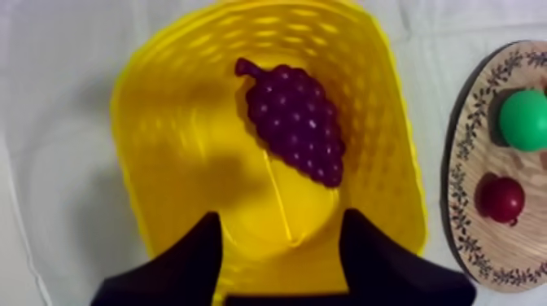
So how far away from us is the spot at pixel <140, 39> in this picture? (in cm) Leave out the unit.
29.9
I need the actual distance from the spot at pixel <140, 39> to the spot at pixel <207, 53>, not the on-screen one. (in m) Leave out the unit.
0.108
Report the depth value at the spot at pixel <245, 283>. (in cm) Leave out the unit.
26.8
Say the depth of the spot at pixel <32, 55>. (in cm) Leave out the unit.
30.4
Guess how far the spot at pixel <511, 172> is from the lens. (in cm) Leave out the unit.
29.6
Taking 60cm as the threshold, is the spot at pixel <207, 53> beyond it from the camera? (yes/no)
no
